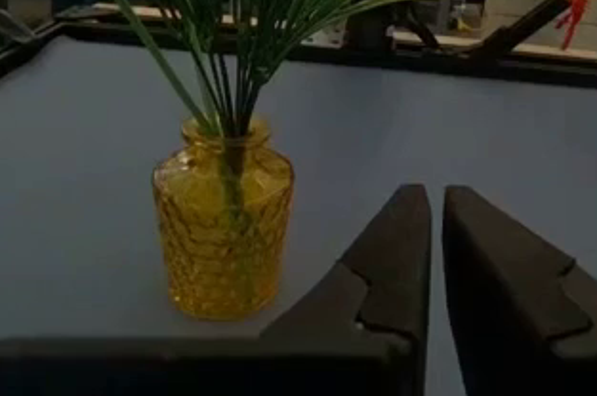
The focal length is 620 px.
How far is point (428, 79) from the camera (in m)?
0.74
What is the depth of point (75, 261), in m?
0.37
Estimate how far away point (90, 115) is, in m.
0.56
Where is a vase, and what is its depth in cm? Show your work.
Position in the image: (222, 183)
Edges: (159, 219), (287, 219)
Apparent size = 287 - 159 = 128 px
True size ~ 6.5 cm
Depth = focal length * true size / apparent size = 620 * 6.5 / 128 = 31.5 cm
